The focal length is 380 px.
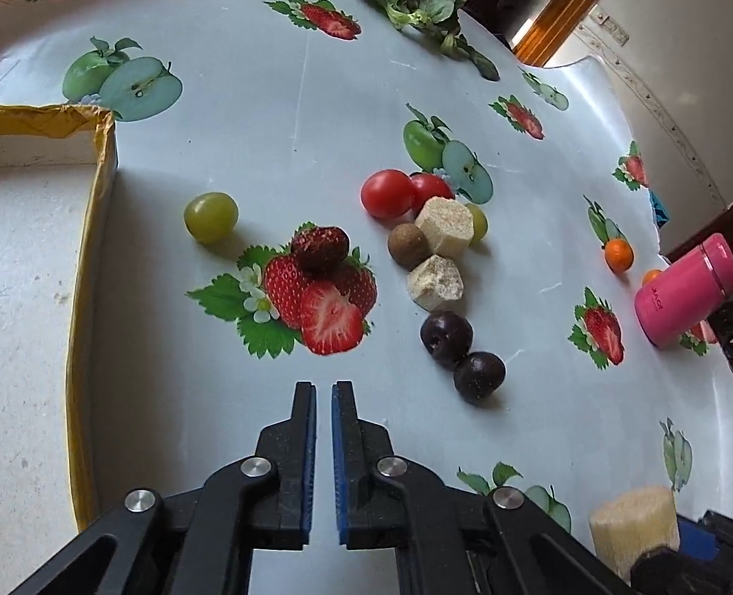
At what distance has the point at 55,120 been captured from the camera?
0.407 ft

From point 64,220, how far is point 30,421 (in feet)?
0.32

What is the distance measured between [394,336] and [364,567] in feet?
0.38

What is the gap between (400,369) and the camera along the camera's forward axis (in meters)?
0.19

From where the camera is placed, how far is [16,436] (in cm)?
9.0

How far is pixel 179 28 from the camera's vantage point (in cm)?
20.3

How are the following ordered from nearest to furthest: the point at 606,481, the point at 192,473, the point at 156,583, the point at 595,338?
the point at 156,583 → the point at 192,473 → the point at 606,481 → the point at 595,338

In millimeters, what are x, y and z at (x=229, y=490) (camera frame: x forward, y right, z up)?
(66, -27, -40)

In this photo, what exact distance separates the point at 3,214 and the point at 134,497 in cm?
17.0

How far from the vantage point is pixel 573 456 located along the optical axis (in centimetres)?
20.5

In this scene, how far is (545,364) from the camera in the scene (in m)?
0.23

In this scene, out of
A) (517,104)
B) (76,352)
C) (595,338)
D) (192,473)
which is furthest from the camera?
(517,104)

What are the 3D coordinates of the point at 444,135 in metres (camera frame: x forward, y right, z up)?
(0.290, 0.067, 0.135)

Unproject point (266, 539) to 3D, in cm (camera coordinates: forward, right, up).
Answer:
(6.2, -1.9, -4.9)

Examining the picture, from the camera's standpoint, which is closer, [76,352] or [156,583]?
[156,583]

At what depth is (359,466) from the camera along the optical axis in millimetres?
78

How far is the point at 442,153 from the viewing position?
281mm

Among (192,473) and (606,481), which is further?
(606,481)

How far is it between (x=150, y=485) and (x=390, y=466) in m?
0.10

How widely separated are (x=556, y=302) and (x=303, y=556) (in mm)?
247

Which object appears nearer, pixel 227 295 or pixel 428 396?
pixel 227 295

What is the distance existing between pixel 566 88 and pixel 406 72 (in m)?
0.38

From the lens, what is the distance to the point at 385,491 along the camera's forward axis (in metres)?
0.07
